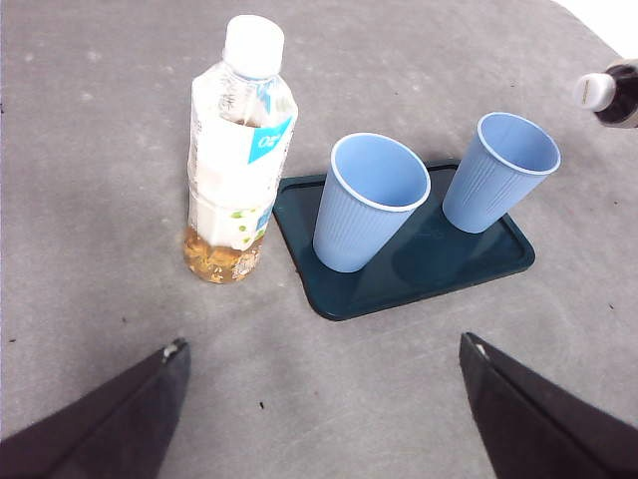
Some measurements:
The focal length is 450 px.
Question: what is distance of the surface at [33, 131] to the camera
[centimetres] Tell me briefly.
Answer: The camera is 42.0 centimetres from the surface at [33, 131].

Question: Where along the depth axis is the surface at [445, 43], counting from the camera? [centimetres] Tell me briefly.
Answer: 73.7 centimetres or so.

Question: Which one is less deep in the scene, the surface at [321, 287] or the surface at [4, 362]? Tell me briefly.
Answer: The surface at [4, 362], I think.

Question: Along the viewing direction, how far away is the surface at [100, 369]? [centimetres] Tell me briefly.
Answer: About 32.0 centimetres.

Question: Give me the range from the camera to the surface at [515, 149]. [centimetres] Tell me briefly.
Answer: Maybe 46.2 centimetres.

